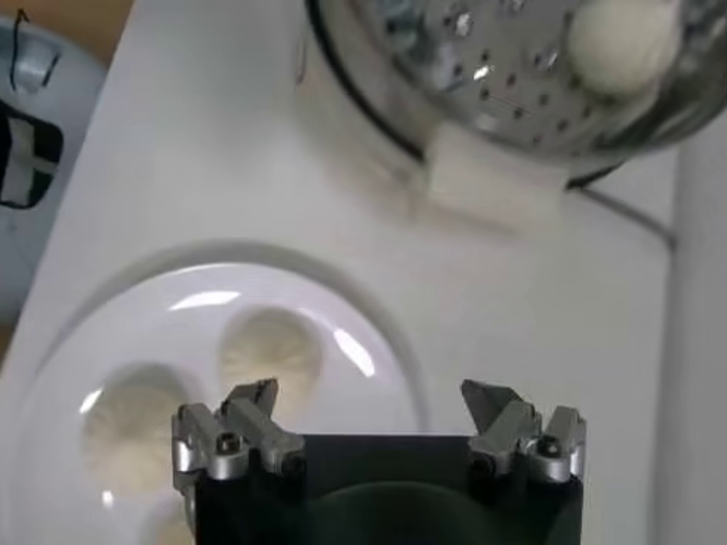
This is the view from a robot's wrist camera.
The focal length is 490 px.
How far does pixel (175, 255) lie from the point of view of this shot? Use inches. Roughly 16.4 inches.
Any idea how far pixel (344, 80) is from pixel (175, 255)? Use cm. Roughly 21.5 centimeters.
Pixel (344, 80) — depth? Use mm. Roughly 305 millimeters.
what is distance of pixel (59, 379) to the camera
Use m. Roughly 0.359 meters.
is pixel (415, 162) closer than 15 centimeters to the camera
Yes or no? No.
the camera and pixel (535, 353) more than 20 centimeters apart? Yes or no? Yes.
